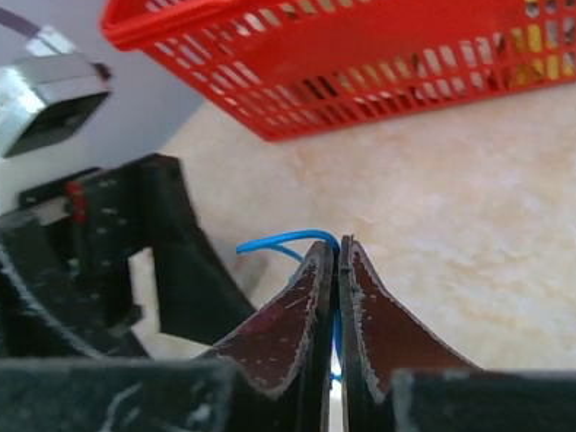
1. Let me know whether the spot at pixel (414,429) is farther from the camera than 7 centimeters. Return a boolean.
false
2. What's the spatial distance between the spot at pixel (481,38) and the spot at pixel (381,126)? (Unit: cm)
approximately 16.6 centimeters
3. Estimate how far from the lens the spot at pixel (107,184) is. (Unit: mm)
approximately 288 millimeters
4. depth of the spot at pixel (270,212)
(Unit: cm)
approximately 63.9 centimeters
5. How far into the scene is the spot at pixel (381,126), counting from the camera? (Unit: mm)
approximately 619 millimeters
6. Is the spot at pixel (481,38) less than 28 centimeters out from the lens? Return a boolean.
false
